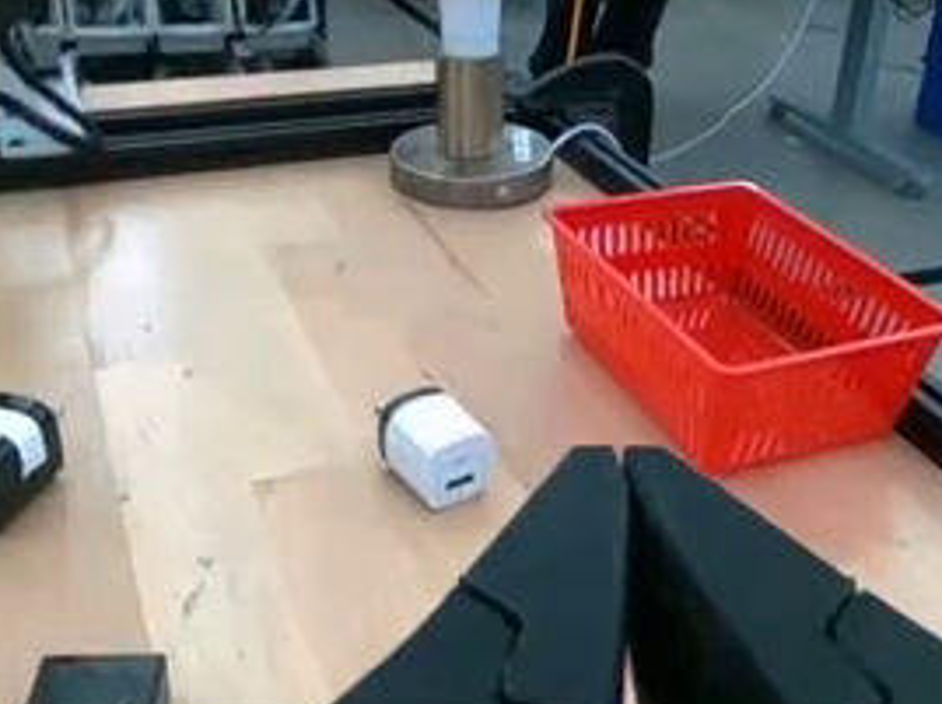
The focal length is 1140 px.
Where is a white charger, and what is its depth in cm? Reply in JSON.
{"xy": [435, 446], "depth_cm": 39.7}
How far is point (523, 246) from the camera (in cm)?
60.9
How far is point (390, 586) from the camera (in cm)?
37.3
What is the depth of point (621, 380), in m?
0.482
